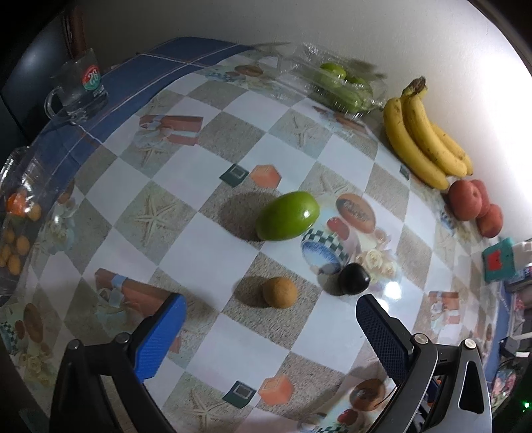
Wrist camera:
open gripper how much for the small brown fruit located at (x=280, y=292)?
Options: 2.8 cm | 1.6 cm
2.8 cm

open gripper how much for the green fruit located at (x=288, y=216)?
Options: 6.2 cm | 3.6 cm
3.6 cm

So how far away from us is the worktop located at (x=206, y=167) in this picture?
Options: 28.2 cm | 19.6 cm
19.6 cm

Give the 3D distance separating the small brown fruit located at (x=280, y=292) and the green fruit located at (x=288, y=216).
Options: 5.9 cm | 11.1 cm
5.9 cm

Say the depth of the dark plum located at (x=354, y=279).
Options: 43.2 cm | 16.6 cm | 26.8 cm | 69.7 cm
16.6 cm

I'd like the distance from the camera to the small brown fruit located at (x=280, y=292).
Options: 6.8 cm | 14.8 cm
14.8 cm

